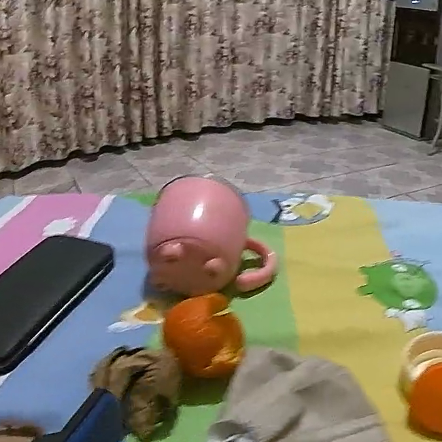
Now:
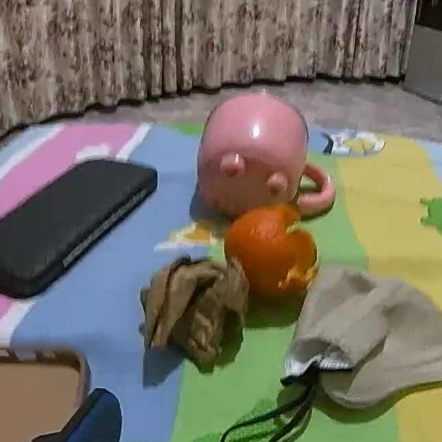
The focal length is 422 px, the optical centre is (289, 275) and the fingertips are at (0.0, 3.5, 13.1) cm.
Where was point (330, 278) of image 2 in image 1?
[253, 360]
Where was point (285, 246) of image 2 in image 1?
[211, 334]
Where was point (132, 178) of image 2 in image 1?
[91, 257]
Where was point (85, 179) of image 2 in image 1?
[49, 257]
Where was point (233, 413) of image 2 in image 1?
out of view
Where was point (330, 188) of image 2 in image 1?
[271, 262]
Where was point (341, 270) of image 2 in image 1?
[267, 351]
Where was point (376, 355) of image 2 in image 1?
[289, 432]
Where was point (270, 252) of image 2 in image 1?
[197, 341]
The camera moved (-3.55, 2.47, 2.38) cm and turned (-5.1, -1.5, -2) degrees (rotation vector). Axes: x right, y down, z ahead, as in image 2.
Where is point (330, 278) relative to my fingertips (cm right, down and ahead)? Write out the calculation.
Same point in image 1: (253, 360)
Lens distortion: small
Without the rotation = (253, 360) rotated by (5.1, 1.5, 2) degrees = (262, 320)
Parallax in x = 262 − 330 = -68 px
Pixels from centre = 262 − 289 = -27 px
Depth = (focal length × move right − pixels from centre × move ahead) ÷ parallax = (422 × (-3.55) − (-27) × 2.38) ÷ (-68) = (-1498.1 − (-64.26)) ÷ (-68) = -1433.84 ÷ (-68) = 21.1 cm
Right of the camera = (x − centre x) × depth ÷ focal length = (330 − 289) × 21.1 ÷ 422 = 2.1 cm
Down from the camera = (y − centre y) × depth ÷ focal length = (278 − 275) × 21.1 ÷ 422 = 0.2 cm
Offset = (right, down, depth) − fingertips = (2.1, 0.2, 21.1) − (0.0, 3.5, 13.1) = (2.1, -3.3, 8.0) cm
Between the fingers? no
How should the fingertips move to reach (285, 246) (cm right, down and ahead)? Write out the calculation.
Same point in image 1: (211, 334)
Lens distortion: small
Without the rotation = (211, 334) rotated by (5.1, 1.5, 2) degrees = (222, 293)
Parallax in x = 222 − 285 = -63 px
Pixels from centre = 222 − 289 = -67 px
Depth = (focal length × move right − pixels from centre × move ahead) ÷ parallax = (422 × (-3.55) − (-67) × 2.38) ÷ (-63) = (-1498.1 − (-159.46)) ÷ (-63) = -1338.64 ÷ (-63) = 21.2 cm
Right of the camera = (x − centre x) × depth ÷ focal length = (285 − 289) × 21.2 ÷ 422 = -0.2 cm
Down from the camera = (y − centre y) × depth ÷ focal length = (246 − 275) × 21.2 ÷ 422 = -1.5 cm
Offset = (right, down, depth) − fingertips = (-0.2, -1.5, 21.2) − (0.0, 3.5, 13.1) = (-0.2, -5.0, 8.1) cm
Between the fingers? no
